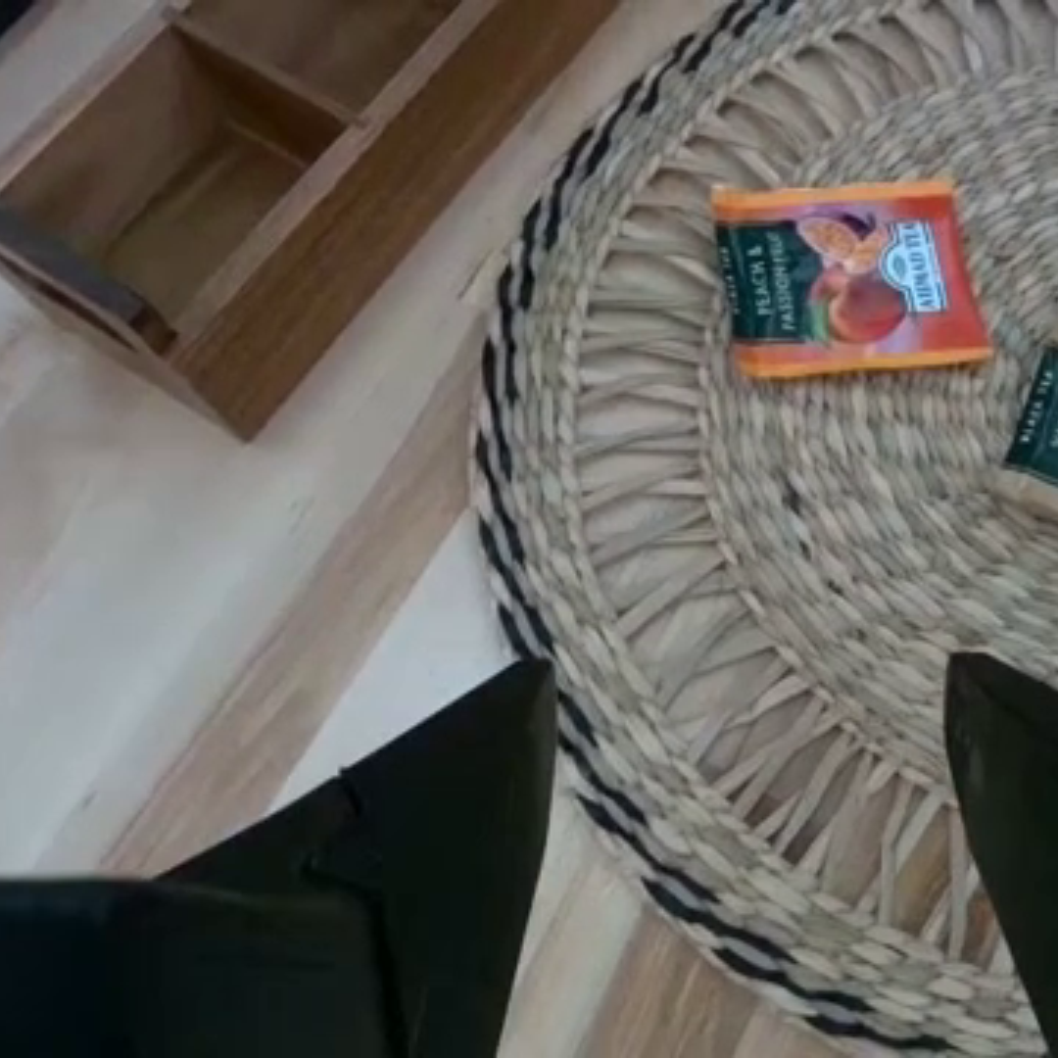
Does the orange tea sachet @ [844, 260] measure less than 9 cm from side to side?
Yes.
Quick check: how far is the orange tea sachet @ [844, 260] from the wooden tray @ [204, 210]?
Roughly 19.3 cm.
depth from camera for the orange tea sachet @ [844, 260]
Roughly 28.2 cm.
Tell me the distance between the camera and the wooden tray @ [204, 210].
Roughly 28.5 cm.
